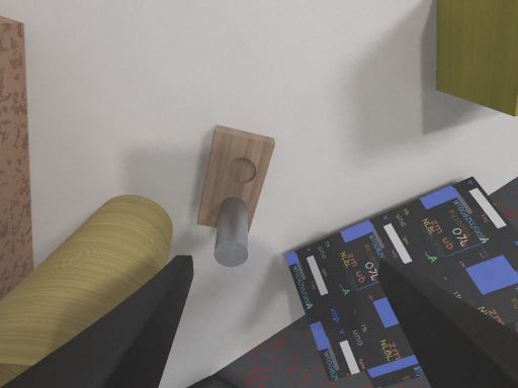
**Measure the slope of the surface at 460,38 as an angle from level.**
About 90°

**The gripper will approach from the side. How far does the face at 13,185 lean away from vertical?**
About 0°

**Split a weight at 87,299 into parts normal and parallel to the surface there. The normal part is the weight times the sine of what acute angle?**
About 5°

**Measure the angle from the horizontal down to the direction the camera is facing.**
About 60°

